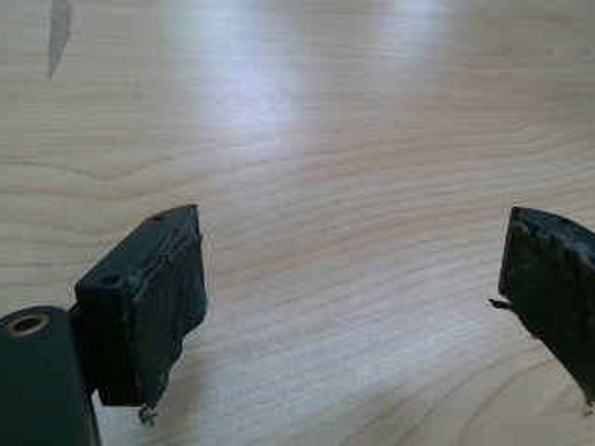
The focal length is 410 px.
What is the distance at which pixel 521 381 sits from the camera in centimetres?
12.6

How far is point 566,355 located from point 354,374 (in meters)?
0.059

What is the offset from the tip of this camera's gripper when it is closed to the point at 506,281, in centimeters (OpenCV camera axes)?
(3.5, 1.2, -1.9)

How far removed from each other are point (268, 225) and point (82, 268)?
0.200ft

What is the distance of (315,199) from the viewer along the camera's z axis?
0.161 m

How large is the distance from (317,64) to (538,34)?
0.233 metres

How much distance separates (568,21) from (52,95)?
1.455 feet

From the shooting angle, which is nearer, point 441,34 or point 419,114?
point 419,114

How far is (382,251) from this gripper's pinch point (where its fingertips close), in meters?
0.043

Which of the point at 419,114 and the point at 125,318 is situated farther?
the point at 419,114

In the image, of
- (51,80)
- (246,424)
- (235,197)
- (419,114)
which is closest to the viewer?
(246,424)

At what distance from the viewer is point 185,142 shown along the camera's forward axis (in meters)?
0.168

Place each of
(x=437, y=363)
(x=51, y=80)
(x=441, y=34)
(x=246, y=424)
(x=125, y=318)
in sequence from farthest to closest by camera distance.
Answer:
(x=441, y=34), (x=51, y=80), (x=437, y=363), (x=246, y=424), (x=125, y=318)

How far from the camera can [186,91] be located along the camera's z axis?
190 millimetres

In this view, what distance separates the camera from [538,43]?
32.3 centimetres

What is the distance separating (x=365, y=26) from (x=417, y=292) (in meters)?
0.209

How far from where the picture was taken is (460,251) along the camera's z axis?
157 millimetres

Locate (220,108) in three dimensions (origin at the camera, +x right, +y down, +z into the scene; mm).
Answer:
(-35, -53, 187)

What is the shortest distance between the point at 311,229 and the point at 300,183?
24 mm

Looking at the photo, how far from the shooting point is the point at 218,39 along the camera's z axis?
22.6 centimetres

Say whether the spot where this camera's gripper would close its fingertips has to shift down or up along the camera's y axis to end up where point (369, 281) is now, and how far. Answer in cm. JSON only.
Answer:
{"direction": "down", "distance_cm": 1.8}

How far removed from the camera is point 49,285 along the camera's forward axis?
0.390 ft

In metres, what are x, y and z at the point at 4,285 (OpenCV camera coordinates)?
(-0.083, 0.018, 0.116)

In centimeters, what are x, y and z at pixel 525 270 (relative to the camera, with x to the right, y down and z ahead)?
(4.9, 1.0, 8.5)

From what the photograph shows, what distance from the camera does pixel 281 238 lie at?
146 millimetres

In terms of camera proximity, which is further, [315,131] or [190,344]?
[315,131]

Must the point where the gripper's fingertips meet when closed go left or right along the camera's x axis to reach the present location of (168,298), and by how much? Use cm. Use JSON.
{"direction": "left", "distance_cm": 3.8}
